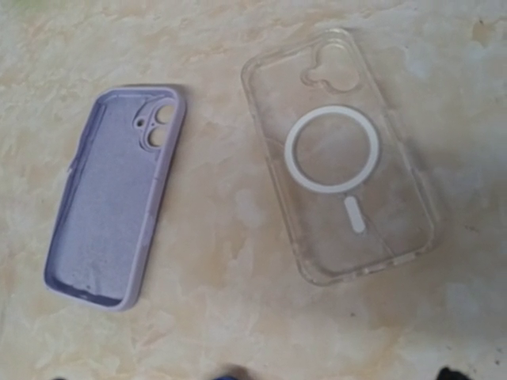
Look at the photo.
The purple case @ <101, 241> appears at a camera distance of 26 centimeters.
